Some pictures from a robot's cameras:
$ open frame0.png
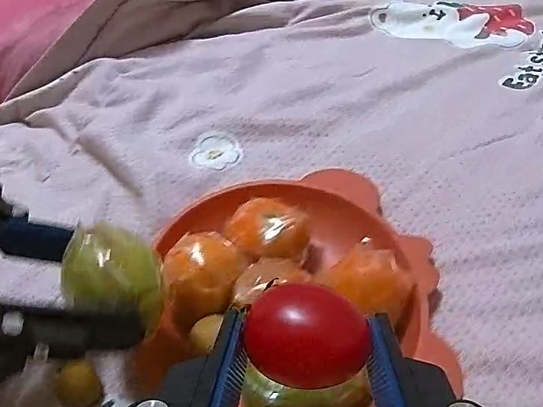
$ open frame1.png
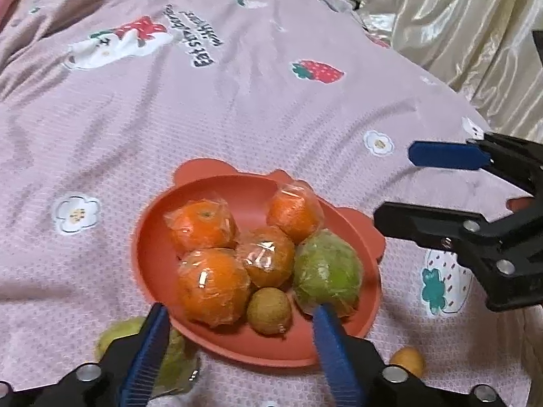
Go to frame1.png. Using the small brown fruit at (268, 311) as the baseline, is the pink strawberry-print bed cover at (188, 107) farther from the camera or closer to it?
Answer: Farther
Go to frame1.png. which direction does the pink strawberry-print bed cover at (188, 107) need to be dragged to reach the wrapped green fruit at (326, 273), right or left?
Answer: Right
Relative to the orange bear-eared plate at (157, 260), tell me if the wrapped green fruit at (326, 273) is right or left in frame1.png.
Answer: Right
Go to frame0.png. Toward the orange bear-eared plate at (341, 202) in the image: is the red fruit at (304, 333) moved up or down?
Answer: Up
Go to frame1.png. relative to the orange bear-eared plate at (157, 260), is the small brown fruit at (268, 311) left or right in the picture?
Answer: Right
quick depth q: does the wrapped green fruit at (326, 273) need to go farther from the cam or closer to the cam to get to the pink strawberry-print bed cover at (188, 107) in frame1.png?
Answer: Farther
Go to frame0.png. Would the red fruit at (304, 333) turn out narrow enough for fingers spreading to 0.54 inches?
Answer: No
